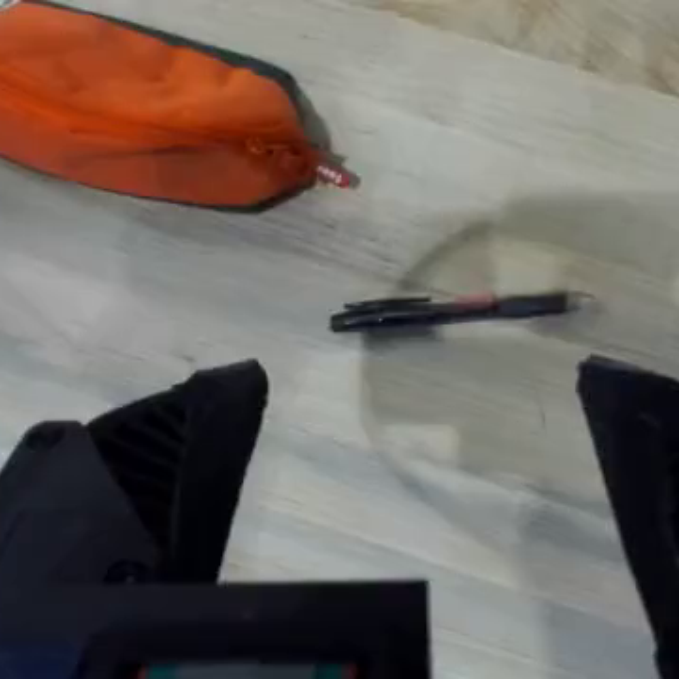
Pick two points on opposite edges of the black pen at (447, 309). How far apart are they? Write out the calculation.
Real size ≈ 13.5 cm
Edge pixels: (332, 318), (582, 300)
Apparent size = √((582 - 332)² + (318 - 300)²) = 251 px
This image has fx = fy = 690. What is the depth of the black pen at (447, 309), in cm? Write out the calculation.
Depth = focal length × real size / apparent size = 690 × 13.5 / 251 = 37.1 cm
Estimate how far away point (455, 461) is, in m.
0.387
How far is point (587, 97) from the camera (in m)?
0.355
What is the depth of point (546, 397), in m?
0.377
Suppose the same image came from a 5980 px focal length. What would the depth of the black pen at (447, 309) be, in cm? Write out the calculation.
Depth = focal length × real size / apparent size = 5980 × 13.5 / 251 = 321.6 cm
